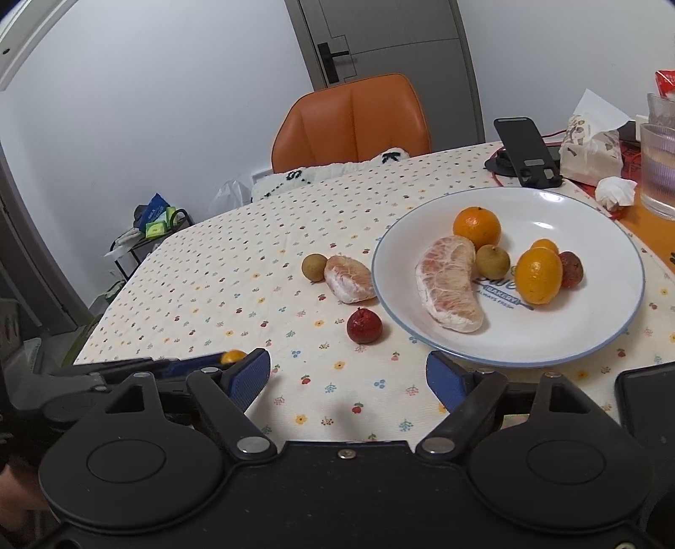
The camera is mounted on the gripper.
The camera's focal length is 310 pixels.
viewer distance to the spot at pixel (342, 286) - 26 cm
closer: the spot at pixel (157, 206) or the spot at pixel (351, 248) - The spot at pixel (351, 248)
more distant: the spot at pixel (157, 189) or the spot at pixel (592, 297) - The spot at pixel (157, 189)
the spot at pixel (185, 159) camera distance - 163 cm
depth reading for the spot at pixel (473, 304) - 20 cm
